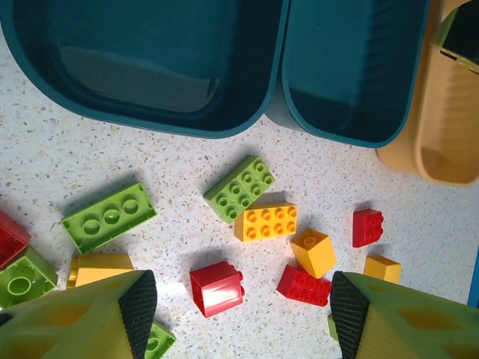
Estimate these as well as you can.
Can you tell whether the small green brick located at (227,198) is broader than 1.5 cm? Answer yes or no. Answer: yes
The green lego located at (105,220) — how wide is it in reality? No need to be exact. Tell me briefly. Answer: Roughly 3 cm.
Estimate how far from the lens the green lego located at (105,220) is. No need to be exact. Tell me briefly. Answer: About 23 cm from the camera.
